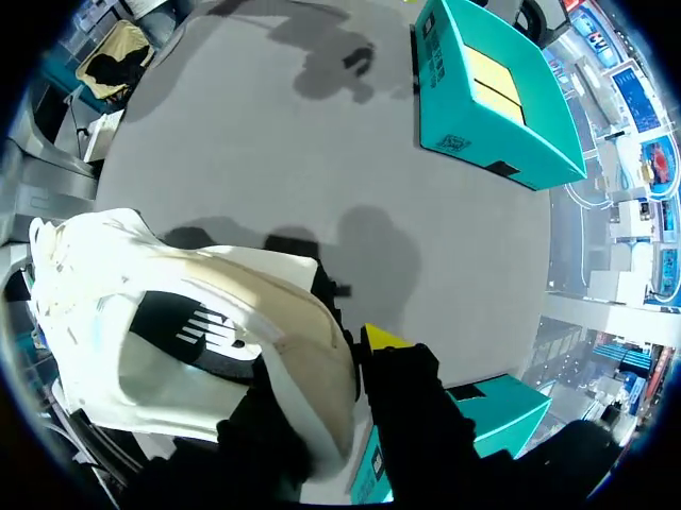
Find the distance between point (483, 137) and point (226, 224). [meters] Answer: 0.364 m
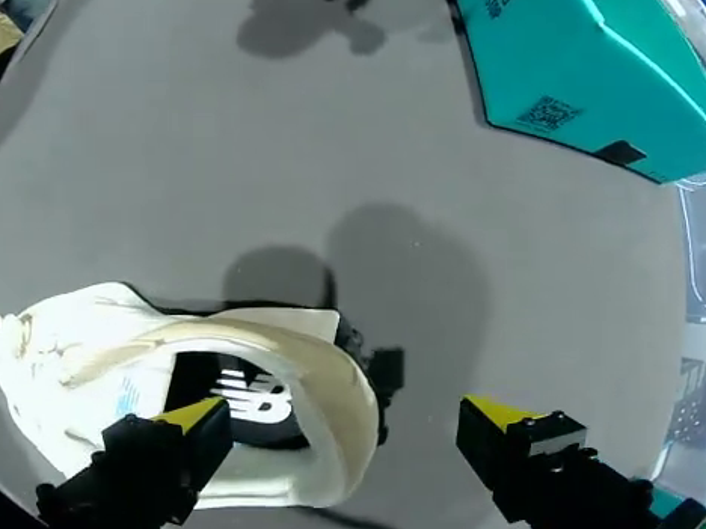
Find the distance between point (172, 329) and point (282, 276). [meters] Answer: 0.093 m
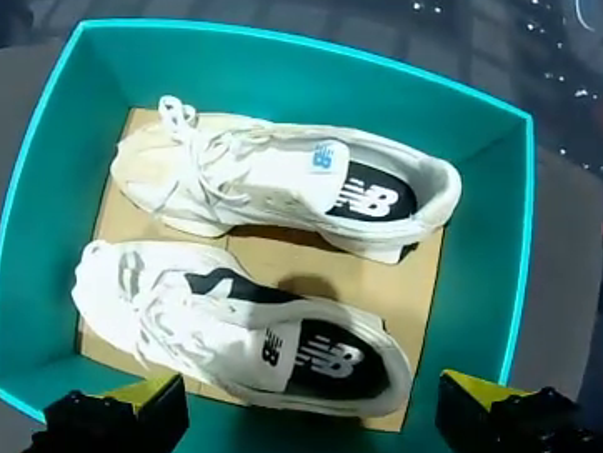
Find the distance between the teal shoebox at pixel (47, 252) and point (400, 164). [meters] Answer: 0.304 m
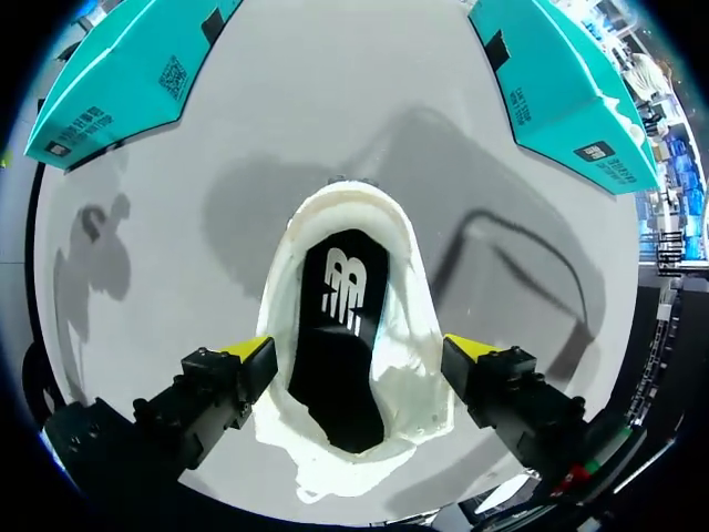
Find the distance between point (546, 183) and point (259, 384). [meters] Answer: 0.355 m
